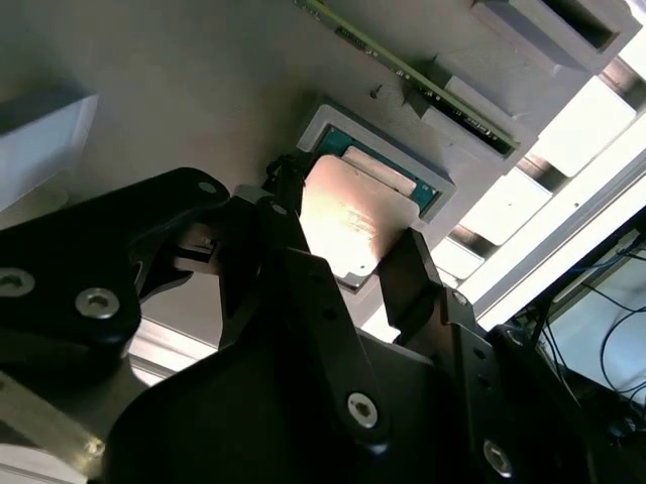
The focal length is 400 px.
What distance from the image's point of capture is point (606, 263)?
0.902 metres

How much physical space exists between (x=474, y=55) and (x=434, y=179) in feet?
0.139

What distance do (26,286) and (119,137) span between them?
99 mm

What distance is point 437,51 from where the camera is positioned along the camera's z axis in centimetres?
13.0

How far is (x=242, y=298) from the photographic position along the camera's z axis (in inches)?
4.11

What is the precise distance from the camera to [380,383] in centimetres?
7.9

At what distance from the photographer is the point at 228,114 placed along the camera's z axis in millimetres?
142

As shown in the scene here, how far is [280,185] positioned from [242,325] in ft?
0.169

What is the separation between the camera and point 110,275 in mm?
73

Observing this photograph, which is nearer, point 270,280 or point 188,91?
point 270,280

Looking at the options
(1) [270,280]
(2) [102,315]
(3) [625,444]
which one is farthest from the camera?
(3) [625,444]

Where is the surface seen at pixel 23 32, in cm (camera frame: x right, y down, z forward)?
(-9.7, -6.7, 12.9)

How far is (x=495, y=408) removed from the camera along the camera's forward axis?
79 mm

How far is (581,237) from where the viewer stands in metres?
0.176

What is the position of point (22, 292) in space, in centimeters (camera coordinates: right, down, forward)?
(-4.7, 0.8, 6.2)

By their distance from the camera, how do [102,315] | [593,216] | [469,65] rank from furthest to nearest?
1. [593,216]
2. [469,65]
3. [102,315]

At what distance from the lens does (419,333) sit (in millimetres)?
121

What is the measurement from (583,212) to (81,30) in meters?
0.203

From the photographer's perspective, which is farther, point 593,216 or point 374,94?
point 593,216

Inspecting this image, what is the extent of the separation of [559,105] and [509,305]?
9.9 cm

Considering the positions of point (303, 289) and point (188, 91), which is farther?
point (188, 91)

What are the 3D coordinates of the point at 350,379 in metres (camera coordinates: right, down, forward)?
(0.005, 0.024, 0.069)

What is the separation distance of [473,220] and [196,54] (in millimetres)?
126
